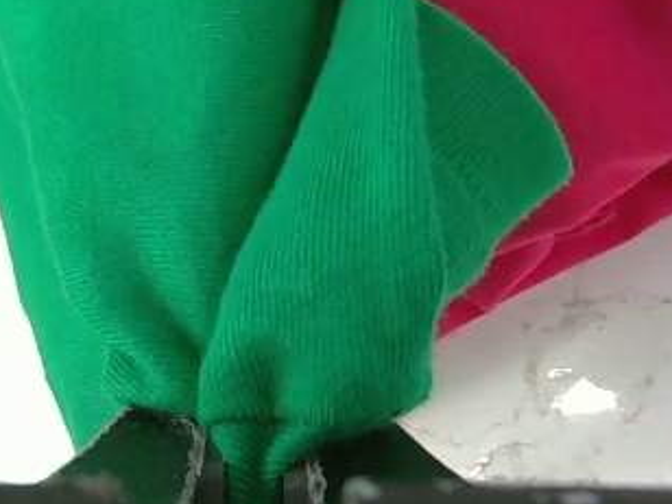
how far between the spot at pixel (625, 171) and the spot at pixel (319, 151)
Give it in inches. 4.4 in
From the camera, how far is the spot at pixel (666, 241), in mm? 245 mm
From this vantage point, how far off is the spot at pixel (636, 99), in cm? 19.8 cm
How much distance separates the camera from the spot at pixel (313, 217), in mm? 104 mm
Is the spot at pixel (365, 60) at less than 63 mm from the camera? No
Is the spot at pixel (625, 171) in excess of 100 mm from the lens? Yes
